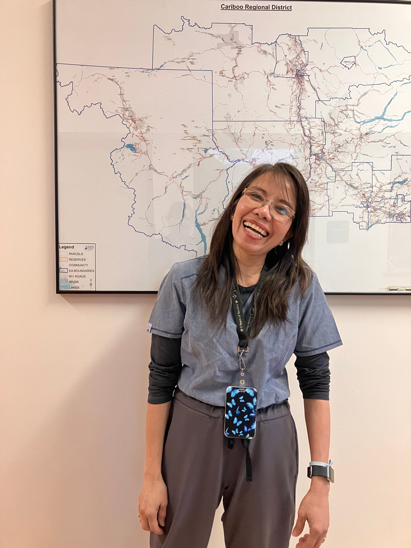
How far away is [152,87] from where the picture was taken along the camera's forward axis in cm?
127

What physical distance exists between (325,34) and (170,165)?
30.1 inches

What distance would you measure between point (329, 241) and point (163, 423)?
904 millimetres

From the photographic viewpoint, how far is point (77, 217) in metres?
1.30

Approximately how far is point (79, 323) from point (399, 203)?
136 centimetres

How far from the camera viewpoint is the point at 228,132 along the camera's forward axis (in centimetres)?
129

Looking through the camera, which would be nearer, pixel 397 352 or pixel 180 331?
pixel 180 331

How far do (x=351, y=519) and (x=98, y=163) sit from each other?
178 centimetres

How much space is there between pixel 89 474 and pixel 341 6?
209 cm

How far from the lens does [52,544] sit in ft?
4.59

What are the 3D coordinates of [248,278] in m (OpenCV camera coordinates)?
(0.13, 0.01, 1.06)

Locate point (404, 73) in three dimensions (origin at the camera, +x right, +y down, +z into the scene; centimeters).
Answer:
(76, -77, 130)

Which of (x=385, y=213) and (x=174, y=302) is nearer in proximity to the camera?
(x=174, y=302)

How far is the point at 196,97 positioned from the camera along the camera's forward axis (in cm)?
128

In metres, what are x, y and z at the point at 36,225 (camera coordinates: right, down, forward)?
(-0.67, -0.19, 1.33)

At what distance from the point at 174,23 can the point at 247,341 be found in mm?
1180

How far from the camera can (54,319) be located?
136 centimetres

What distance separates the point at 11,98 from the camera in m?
1.30

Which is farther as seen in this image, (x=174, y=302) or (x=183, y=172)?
(x=183, y=172)

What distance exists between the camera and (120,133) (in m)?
1.28

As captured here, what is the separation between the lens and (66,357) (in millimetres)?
1371
